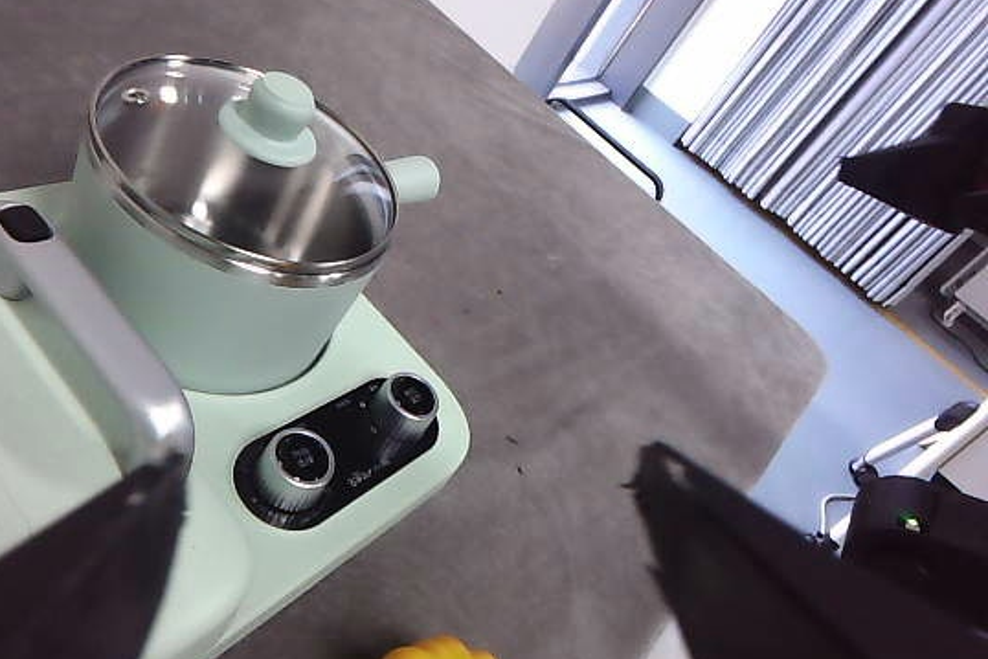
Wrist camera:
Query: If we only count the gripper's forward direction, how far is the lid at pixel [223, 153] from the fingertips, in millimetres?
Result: 282 mm
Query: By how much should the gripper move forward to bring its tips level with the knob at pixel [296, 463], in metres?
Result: 0.223 m
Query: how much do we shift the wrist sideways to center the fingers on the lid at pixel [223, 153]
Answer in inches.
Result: 3.6 in left
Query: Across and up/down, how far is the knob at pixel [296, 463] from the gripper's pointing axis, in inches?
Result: 2.2 in left, 5.7 in down
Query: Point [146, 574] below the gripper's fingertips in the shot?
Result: yes
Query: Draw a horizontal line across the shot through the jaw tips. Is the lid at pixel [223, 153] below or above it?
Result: above
